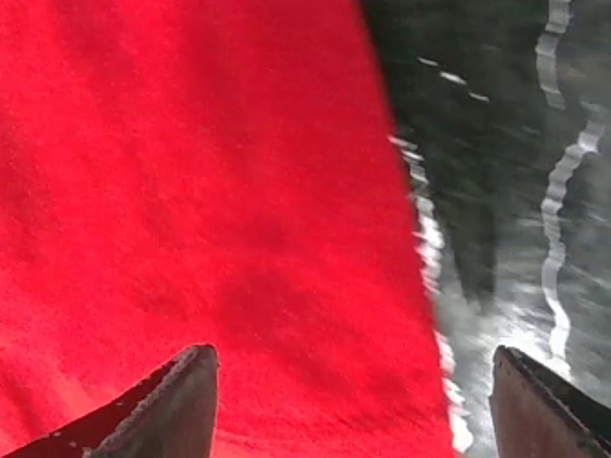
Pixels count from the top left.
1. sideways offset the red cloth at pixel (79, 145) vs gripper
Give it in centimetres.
5.3 cm left.
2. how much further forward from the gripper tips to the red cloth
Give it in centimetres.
~2.7 cm.
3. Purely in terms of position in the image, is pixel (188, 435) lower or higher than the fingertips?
Lower.
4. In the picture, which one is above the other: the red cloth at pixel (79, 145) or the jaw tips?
The red cloth at pixel (79, 145).
